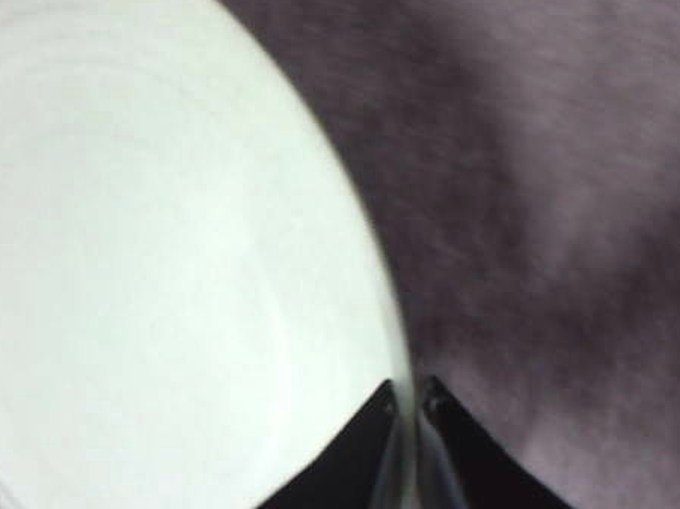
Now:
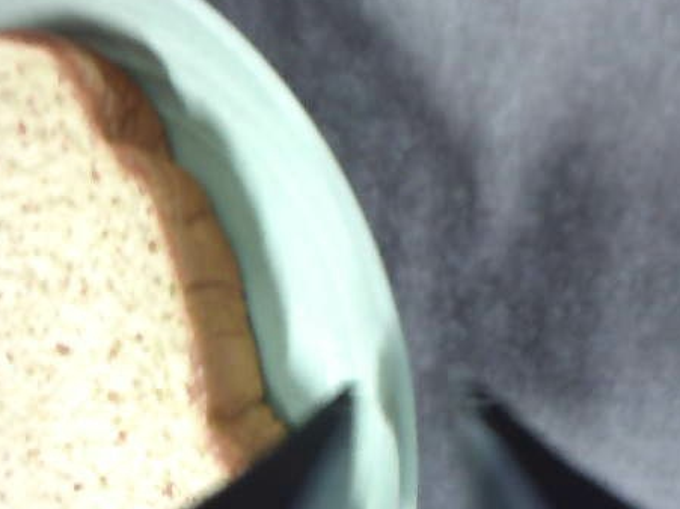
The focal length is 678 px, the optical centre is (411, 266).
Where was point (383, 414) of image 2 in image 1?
moved
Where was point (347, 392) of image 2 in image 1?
on the gripper
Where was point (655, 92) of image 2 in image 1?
out of view
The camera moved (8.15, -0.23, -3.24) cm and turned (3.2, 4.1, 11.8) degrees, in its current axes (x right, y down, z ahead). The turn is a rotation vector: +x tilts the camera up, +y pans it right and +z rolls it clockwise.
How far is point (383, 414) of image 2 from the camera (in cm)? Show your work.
Match in image 1: it moved, so can't triangulate
Depth ≈ 12.5 cm
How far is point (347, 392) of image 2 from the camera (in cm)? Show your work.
Match in image 1: it moves with the camera, so can't triangulate
Depth ≈ 12.2 cm
